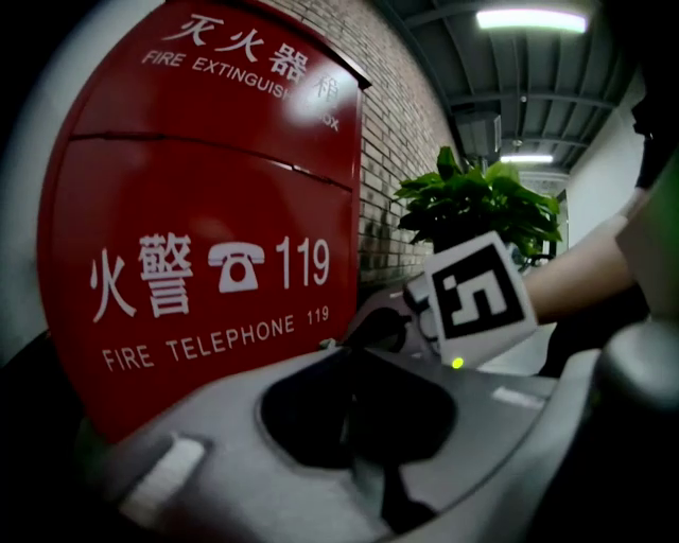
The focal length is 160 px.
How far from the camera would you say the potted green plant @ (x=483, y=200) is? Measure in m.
It's 0.296 m away.
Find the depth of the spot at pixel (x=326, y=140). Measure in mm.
Estimated at 166 mm.
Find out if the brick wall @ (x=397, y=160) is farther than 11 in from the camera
Yep
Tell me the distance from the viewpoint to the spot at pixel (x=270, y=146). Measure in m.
That's 0.122 m.
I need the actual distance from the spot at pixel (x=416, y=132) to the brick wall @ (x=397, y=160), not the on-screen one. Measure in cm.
49.7 cm
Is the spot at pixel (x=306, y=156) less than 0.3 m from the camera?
Yep
